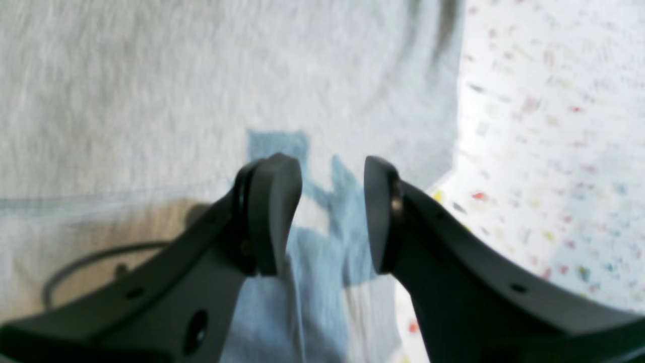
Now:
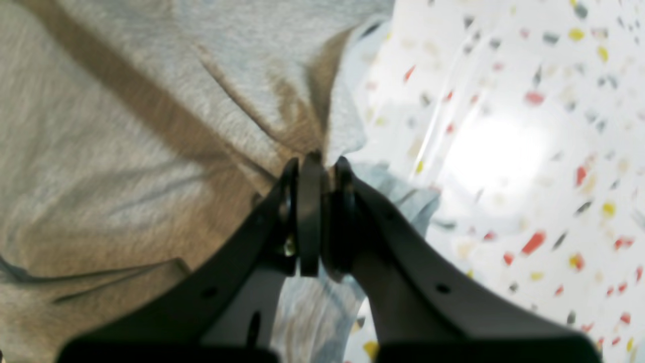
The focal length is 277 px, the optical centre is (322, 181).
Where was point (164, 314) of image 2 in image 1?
on the gripper
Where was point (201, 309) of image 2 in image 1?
on the gripper
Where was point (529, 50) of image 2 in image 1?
out of view
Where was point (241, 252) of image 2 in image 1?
on the gripper
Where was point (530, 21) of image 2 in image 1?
out of view
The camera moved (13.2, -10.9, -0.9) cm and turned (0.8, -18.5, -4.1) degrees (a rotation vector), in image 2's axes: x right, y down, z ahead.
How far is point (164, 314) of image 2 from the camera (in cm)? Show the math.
In image 1: it moves with the camera, so can't triangulate
Depth by eye ≈ 5.1 cm
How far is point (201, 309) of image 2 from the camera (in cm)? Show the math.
In image 1: it moves with the camera, so can't triangulate
Depth by eye ≈ 5.2 cm
